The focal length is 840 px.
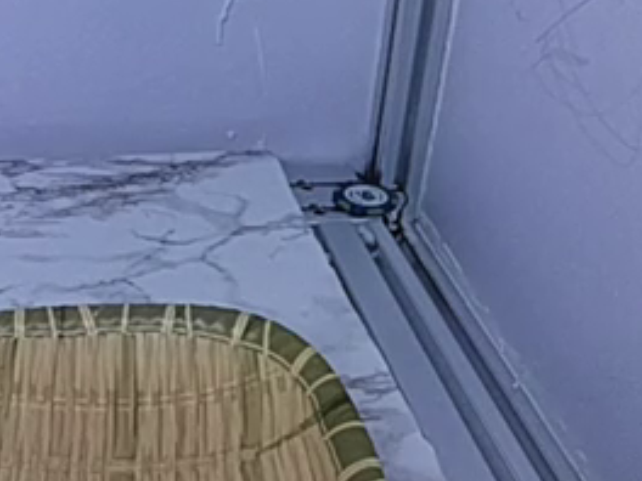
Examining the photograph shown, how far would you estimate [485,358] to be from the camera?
0.392m

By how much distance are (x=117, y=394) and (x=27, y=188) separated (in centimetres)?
19.7

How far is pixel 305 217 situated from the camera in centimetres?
44.1

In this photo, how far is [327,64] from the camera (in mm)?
493

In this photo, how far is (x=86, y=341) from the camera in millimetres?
290

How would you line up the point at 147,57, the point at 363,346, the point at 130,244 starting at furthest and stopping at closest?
the point at 147,57
the point at 130,244
the point at 363,346

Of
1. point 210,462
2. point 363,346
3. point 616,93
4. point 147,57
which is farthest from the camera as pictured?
point 147,57

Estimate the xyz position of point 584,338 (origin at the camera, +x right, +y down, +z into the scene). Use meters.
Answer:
(0.114, 0.044, 0.351)

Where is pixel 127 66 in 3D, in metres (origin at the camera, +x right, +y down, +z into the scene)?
(-0.110, -0.098, 0.461)

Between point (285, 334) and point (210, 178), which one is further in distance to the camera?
point (210, 178)

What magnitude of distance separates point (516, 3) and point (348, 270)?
0.517ft

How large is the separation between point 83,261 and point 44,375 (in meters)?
0.113

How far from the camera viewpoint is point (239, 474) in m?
0.267

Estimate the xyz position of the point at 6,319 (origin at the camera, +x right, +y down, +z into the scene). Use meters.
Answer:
(-0.113, 0.030, 0.287)

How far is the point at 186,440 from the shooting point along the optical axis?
277mm

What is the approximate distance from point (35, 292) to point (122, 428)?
111mm

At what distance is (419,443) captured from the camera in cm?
30.8

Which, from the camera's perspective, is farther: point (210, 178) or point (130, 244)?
point (210, 178)

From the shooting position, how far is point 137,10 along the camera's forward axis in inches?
17.56

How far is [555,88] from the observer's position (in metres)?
0.361

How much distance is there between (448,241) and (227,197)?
12.6 centimetres

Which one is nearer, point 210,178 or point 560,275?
point 560,275

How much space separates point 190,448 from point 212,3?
0.891 feet
